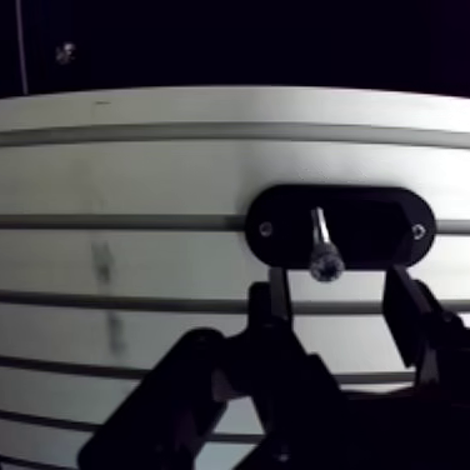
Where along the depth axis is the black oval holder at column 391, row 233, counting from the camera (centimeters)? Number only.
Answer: 24.9
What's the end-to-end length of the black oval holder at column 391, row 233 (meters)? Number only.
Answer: 0.105
